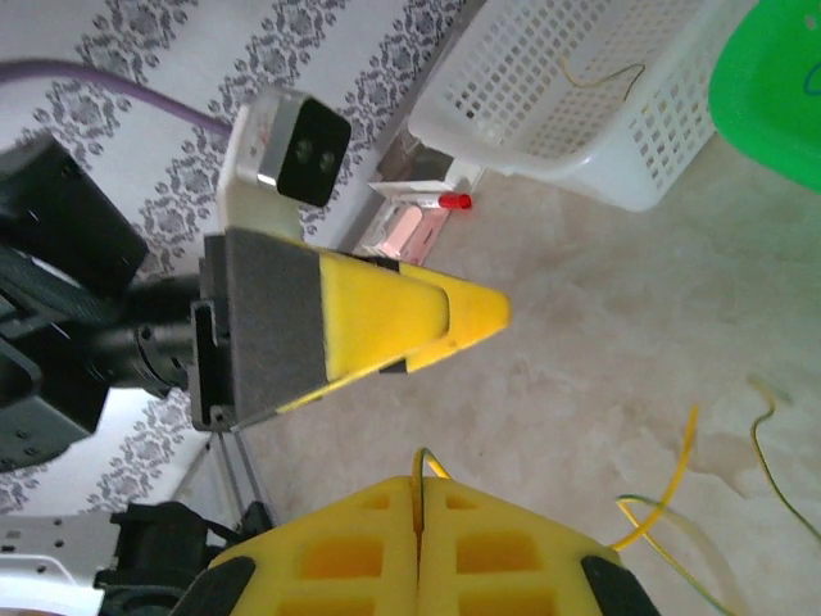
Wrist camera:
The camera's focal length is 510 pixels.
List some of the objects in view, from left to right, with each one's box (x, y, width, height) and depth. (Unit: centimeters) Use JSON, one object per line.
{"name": "small white box", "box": [369, 127, 115, 71], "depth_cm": 58.8}
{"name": "pink eraser", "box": [376, 205, 47, 54], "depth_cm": 56.6}
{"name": "red marker", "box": [395, 193, 77, 17], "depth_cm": 56.3}
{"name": "white plastic basket", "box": [408, 0, 349, 210], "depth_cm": 43.6}
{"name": "green plastic bowl", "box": [708, 0, 113, 191], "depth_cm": 23.5}

